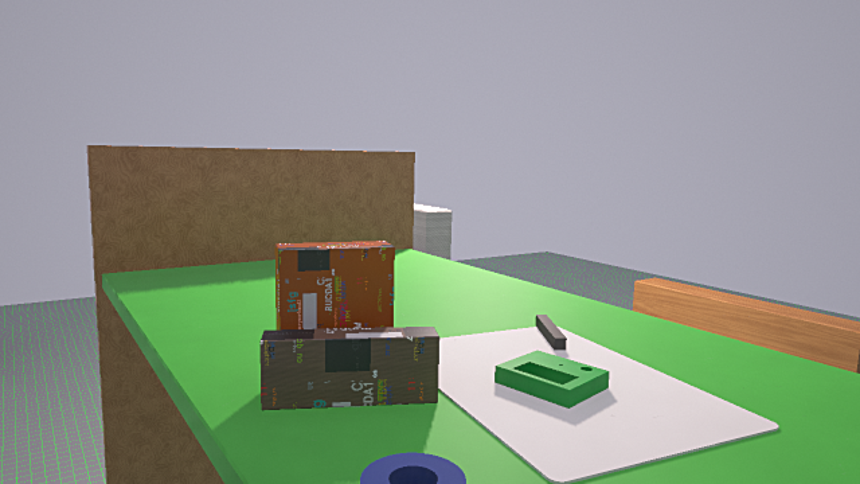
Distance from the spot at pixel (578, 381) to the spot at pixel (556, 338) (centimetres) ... 14.1
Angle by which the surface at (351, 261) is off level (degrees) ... 90
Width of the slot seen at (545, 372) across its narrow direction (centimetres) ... 2.9
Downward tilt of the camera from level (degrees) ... 9
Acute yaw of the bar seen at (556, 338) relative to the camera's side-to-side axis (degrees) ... 87
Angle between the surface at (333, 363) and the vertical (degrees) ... 0
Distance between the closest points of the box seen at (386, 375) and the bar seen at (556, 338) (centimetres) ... 18.7
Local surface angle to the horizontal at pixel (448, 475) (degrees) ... 0
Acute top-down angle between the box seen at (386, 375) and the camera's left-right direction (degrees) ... 9
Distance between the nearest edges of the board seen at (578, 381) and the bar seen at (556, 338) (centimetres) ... 6.1
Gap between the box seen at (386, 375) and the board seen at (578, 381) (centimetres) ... 6.4
